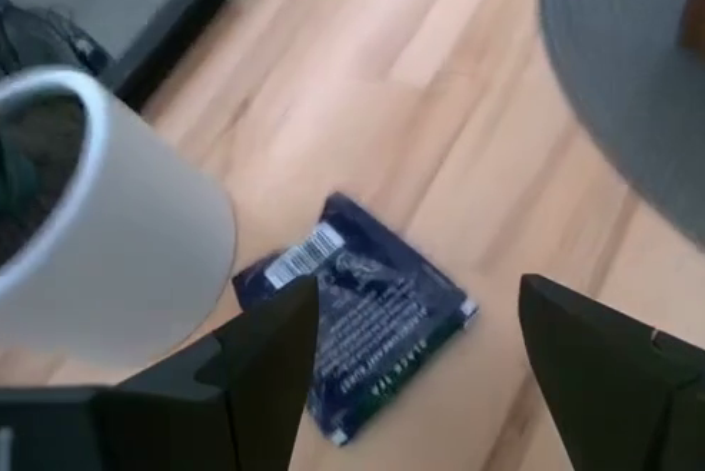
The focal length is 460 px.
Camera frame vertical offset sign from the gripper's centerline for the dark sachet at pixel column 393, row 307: down
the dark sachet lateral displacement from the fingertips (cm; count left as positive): 0.5
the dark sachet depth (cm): 15.9
